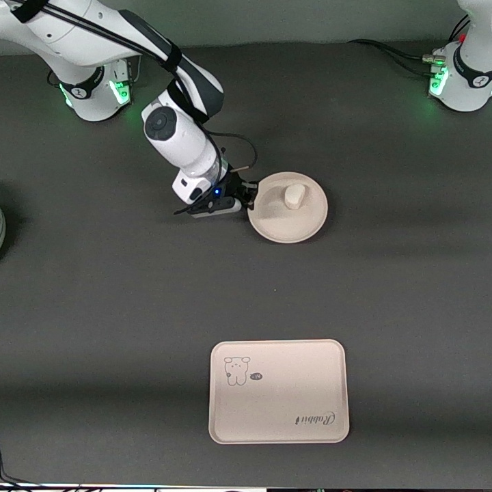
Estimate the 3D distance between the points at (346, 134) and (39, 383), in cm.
98.0
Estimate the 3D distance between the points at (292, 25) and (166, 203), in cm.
63.5
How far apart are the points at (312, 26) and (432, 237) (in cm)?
70.0
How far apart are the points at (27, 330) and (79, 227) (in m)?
0.279
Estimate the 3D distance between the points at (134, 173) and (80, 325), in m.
0.420
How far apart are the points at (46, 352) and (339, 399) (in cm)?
68.7
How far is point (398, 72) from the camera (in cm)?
127.9
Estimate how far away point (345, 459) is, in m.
0.941
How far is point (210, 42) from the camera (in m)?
1.351
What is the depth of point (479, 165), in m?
1.168
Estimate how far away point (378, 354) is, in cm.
101.2
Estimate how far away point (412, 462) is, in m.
0.933
